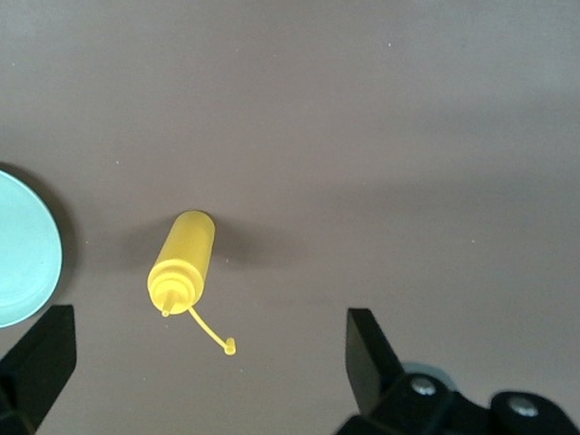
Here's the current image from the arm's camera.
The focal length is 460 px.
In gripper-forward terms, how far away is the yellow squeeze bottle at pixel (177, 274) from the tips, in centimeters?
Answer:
21.1
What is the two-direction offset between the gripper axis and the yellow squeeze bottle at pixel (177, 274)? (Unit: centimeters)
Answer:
left: 4.3 and down: 6.7
